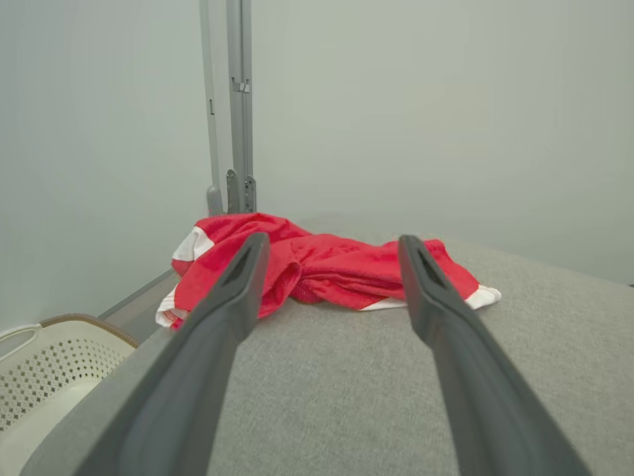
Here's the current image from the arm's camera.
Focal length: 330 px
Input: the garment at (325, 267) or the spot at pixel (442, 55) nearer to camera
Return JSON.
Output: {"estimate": "garment at (325, 267)"}
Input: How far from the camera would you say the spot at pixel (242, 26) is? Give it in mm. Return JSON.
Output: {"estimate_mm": 755}
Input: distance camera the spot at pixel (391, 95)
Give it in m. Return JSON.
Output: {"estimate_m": 0.703}
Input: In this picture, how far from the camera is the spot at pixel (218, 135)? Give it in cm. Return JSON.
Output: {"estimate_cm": 84.1}
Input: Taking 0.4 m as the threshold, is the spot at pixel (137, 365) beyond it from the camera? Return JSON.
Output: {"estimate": false}
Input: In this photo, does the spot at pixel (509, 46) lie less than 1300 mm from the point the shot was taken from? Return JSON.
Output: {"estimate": true}
